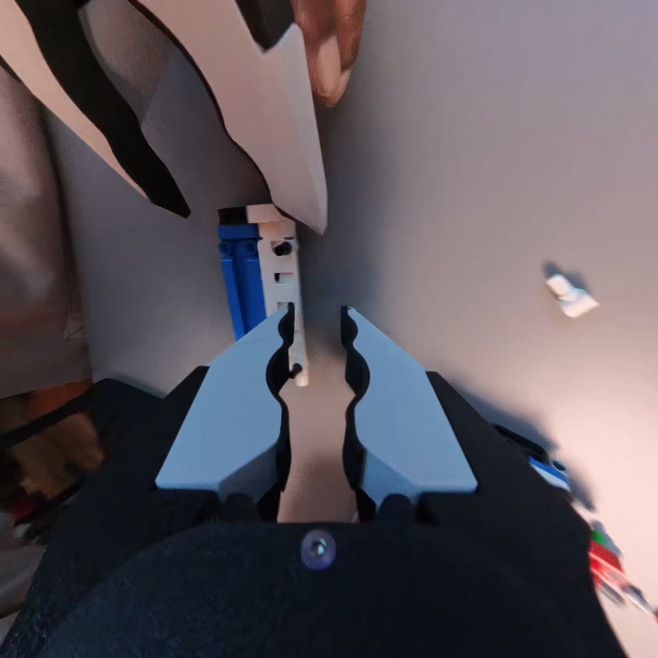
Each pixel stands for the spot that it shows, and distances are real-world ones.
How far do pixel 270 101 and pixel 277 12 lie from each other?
0.051ft

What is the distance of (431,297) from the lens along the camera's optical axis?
0.14 m

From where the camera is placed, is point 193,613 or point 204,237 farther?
point 204,237

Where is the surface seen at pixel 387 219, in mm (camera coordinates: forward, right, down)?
(133, 26, -47)

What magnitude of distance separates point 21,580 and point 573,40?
0.36 m

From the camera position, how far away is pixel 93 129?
0.344 feet

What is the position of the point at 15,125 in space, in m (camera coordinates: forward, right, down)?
(0.184, -0.192, -0.125)

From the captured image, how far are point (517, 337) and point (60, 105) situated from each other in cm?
18.6

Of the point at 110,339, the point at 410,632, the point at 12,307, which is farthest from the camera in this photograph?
the point at 110,339

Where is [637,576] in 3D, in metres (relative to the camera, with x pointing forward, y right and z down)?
(0.139, 0.141, 0.113)

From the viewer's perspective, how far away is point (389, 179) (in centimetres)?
12.7

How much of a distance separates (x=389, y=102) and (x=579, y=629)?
0.493 ft

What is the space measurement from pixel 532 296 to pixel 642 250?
3.2 centimetres

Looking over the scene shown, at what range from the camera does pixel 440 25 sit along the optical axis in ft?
0.34

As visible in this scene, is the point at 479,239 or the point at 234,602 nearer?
the point at 234,602

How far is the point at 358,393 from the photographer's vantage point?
107 mm

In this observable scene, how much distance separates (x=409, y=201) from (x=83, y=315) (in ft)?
1.01

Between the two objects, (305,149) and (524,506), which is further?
(305,149)

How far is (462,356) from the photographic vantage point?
5.49 inches

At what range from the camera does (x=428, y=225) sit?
12.7 centimetres

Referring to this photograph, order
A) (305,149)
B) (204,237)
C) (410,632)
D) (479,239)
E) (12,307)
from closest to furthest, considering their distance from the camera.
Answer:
(410,632)
(305,149)
(479,239)
(204,237)
(12,307)

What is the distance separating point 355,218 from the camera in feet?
0.46

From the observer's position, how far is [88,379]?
324mm
